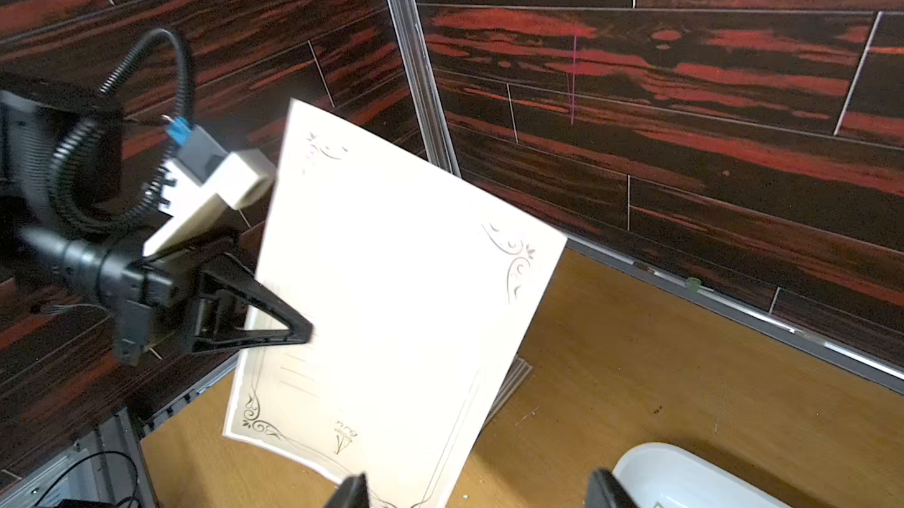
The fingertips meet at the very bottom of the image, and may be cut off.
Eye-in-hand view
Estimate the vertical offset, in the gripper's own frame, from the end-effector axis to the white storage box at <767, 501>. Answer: 266mm down
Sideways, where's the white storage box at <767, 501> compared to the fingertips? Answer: 270mm to the right
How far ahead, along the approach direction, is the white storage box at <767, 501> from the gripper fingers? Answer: 186mm
